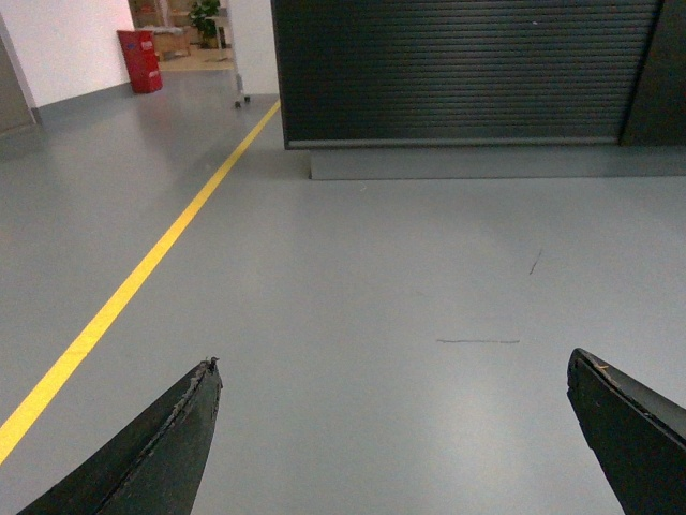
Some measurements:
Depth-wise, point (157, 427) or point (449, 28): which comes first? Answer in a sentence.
Checking point (157, 427) against point (449, 28), the one with less depth is point (157, 427).
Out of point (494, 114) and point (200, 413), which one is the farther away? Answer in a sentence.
Checking point (494, 114) against point (200, 413), the farther from the camera turns out to be point (494, 114).
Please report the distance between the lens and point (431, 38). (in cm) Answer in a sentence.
The camera sees point (431, 38) at a depth of 142cm.
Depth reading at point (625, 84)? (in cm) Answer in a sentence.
The z-distance from the camera to point (625, 84) is 149cm.
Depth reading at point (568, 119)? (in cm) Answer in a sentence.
Point (568, 119) is at a depth of 155cm.
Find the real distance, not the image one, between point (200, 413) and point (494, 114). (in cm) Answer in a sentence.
The real-world distance between point (200, 413) and point (494, 114) is approximately 165cm.
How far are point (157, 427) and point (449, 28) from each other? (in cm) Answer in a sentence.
The vector from point (157, 427) to point (449, 28) has a length of 160cm.
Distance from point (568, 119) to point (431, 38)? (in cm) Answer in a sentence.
Going straight from point (431, 38) to point (568, 119) covers 58cm.
